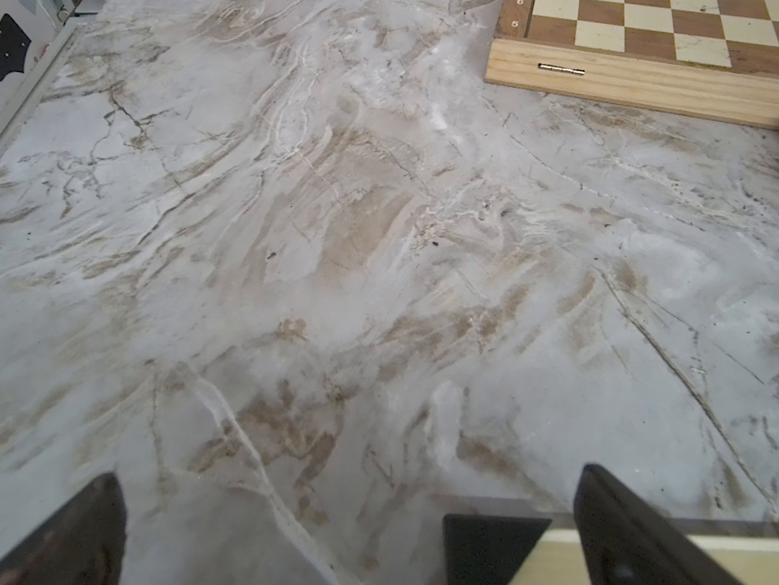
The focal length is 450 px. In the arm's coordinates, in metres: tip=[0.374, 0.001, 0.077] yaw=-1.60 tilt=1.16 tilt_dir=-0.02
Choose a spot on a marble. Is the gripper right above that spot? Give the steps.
Marble: pixel (331, 286)
Spot straight below the gripper: (362, 540)
Error right in the image ≈ -0.012 m
Error up in the image ≈ 0.091 m
Image right, in the arm's axes = (cos(yaw), sin(yaw)) = (cos(-1.60), sin(-1.60)) = (-0.029, -1.000)
Image up, in the arm's axes = (-sin(yaw), cos(yaw)) = (1.000, -0.029)
Move = error right × image right + error up × image up = -0.012 × (-0.029, -1.000) + 0.091 × (1.000, -0.029) = (0.091, 0.009) m
New position = tip + move = (0.374, 0.001) + (0.091, 0.009) = (0.465, 0.010) m
Distance to move = √(0.091² + 0.009²) = 0.091 m
Lined up (within 0.02 m)? 0.091 ≥ 0.02, so no
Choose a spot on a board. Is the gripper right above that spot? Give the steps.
Board: pixel (696, 36)
Spot straight below the gripper: (362, 540)
Error right in the image ≈ 0.188 m
Error up in the image ≈ 0.214 m
Image right, in the arm's axes = (cos(yaw), sin(yaw)) = (cos(-1.60), sin(-1.60)) = (-0.029, -1.000)
Image up, in the arm's axes = (-sin(yaw), cos(yaw)) = (1.000, -0.029)
Move = error right × image right + error up × image up = 0.188 × (-0.029, -1.000) + 0.214 × (1.000, -0.029) = (0.209, -0.194) m
New position = tip + move = (0.374, 0.001) + (0.209, -0.194) = (0.583, -0.193) m
Distance to move = √(0.209² + (-0.194)²) = 0.285 m
Lined up (within 0.02 m)? 0.285 ≥ 0.02, so no
